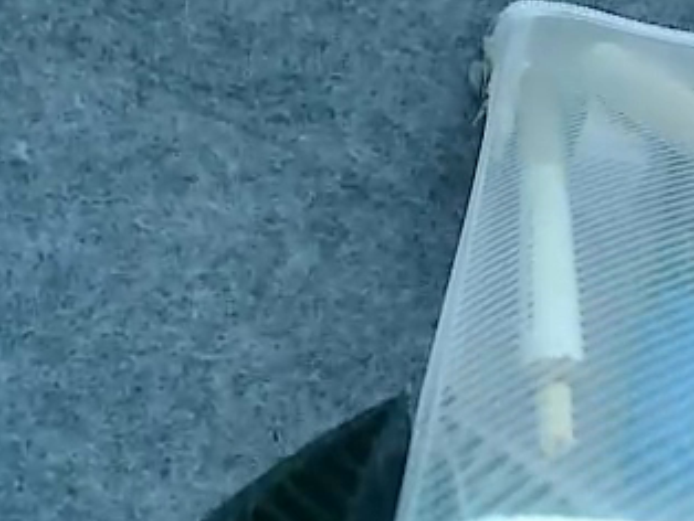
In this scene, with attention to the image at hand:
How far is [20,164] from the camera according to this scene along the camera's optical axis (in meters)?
0.270

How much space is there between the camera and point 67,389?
0.264m

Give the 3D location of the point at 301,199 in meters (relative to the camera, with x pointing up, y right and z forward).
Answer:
(0.016, -0.012, 0.264)

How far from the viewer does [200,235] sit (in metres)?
0.265

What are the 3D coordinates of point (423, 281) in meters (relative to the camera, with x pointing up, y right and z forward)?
(-0.005, 0.020, 0.259)

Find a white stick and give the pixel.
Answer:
(547, 257)

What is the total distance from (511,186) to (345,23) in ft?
0.228

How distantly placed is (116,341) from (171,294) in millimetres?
18

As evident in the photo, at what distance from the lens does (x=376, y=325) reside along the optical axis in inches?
10.21

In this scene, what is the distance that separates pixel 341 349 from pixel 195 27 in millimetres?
93

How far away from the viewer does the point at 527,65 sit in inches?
9.91

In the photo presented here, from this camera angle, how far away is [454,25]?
264mm

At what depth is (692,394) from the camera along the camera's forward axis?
0.213m

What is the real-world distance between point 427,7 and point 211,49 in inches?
2.29

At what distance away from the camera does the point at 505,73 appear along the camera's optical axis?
252mm
